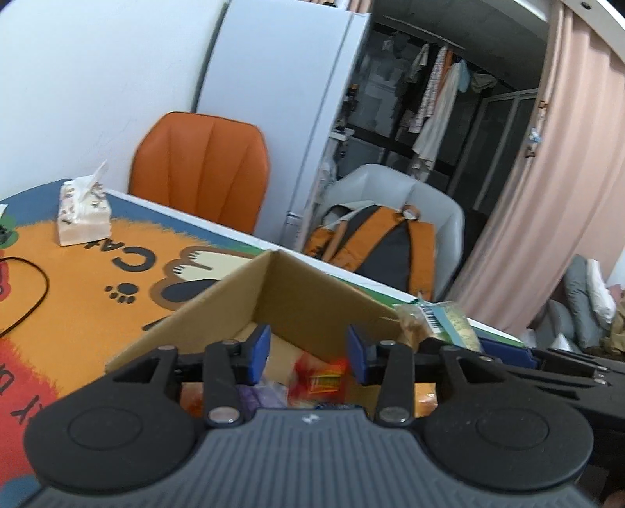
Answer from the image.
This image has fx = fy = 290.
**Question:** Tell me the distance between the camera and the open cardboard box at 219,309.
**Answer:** about 226 mm

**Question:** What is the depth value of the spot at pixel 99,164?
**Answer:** about 646 mm

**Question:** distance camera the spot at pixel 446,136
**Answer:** about 2792 mm

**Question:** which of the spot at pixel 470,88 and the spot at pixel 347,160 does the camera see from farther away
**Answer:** the spot at pixel 347,160

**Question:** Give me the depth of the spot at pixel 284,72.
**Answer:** about 889 mm

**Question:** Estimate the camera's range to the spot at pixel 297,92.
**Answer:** about 921 mm

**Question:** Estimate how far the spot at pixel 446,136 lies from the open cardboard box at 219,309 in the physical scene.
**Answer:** about 3335 mm

